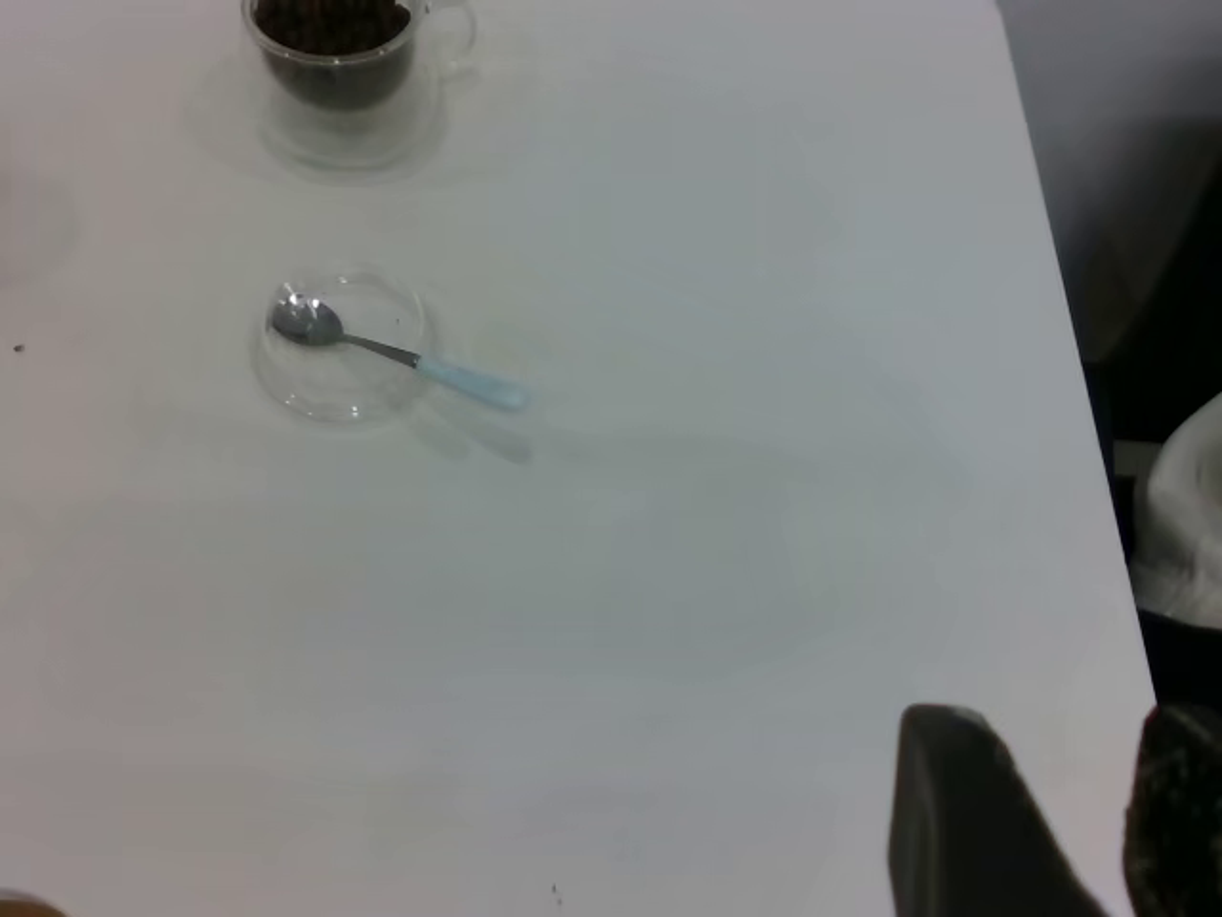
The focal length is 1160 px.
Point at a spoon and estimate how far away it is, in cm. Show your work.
Position in the image: (302, 319)
Edge pixels: (274, 310), (525, 391)
Size in pixels = √((525 − 274)² + (391 − 310)²) = 264 px
Actual size ≈ 12.6 cm
Distance = focal length × actual size / size in pixels = 1160 × 12.6 / 264 = 55.4 cm
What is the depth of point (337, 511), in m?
0.516
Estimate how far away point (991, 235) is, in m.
0.627
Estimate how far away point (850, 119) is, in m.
0.665
